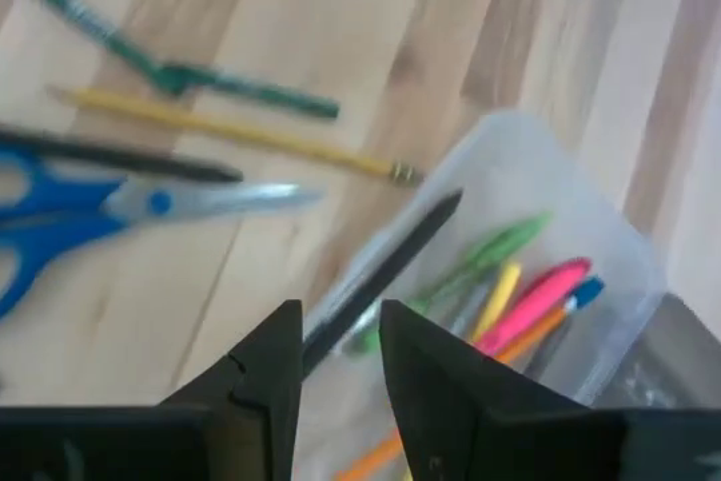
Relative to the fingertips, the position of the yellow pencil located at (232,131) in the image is higher.
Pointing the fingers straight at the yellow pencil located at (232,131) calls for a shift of 4.4 cm left and 3.2 cm up.
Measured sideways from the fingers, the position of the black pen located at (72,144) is 11.3 cm left.
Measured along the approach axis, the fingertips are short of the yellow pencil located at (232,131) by 12.6 cm.
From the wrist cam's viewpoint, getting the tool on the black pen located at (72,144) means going up.
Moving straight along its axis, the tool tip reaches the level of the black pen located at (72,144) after 10.1 cm.
